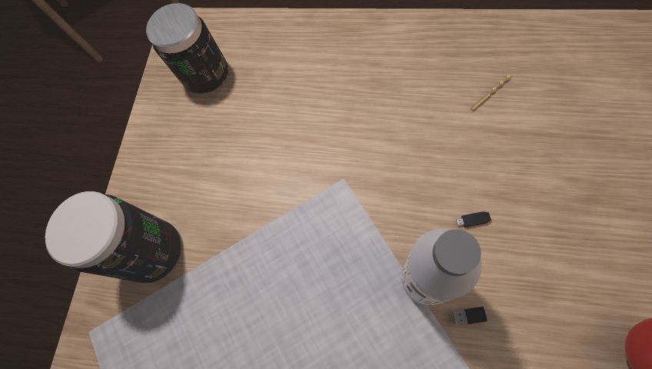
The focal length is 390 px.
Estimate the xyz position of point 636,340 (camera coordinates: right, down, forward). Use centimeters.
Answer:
(27.6, 13.9, 35.1)

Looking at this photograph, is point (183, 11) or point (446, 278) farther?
point (183, 11)

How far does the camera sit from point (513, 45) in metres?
0.509

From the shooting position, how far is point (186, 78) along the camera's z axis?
0.502 meters

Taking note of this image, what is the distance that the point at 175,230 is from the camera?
47.0 cm

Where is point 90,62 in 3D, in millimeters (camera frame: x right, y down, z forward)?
(-945, -489, 1581)

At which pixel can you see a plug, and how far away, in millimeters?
(474, 219), 435 millimeters

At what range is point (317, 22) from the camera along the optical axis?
560 millimetres

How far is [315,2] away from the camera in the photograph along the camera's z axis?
154.2 centimetres

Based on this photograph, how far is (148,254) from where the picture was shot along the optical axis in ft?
1.325

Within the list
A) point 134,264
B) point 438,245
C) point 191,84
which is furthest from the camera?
point 191,84

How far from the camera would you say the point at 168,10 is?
46.6cm

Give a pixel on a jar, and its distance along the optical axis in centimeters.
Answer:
(187, 48), 45.9 centimeters

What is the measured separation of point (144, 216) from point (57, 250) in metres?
0.080

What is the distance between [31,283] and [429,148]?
4.633 feet

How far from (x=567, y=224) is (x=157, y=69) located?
1.848ft

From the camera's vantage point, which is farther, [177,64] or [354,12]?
[354,12]

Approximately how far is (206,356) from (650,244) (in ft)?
1.587

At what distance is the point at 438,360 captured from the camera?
0.398 m
